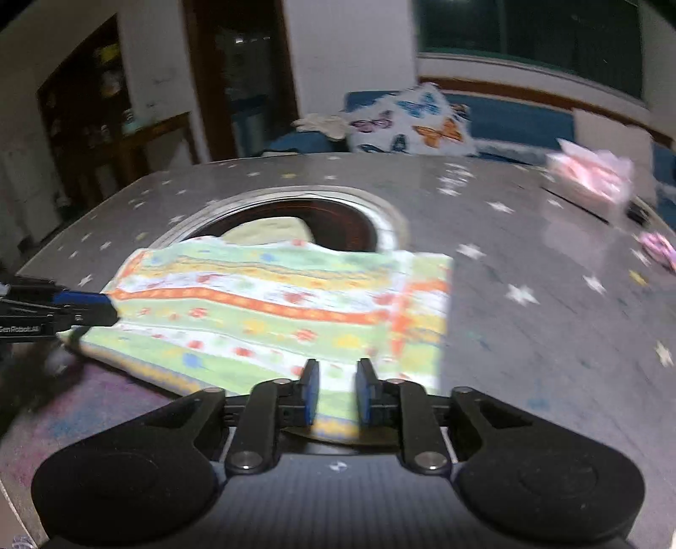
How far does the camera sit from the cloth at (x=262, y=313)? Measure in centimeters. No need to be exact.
about 21 centimeters
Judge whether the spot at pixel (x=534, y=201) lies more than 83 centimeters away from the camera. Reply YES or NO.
NO
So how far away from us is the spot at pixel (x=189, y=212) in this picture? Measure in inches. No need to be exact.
about 17 inches
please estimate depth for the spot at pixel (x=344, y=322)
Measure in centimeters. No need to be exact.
about 20 centimeters
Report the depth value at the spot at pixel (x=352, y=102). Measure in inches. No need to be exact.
about 64 inches
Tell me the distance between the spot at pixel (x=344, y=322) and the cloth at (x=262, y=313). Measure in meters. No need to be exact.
about 0.06 meters
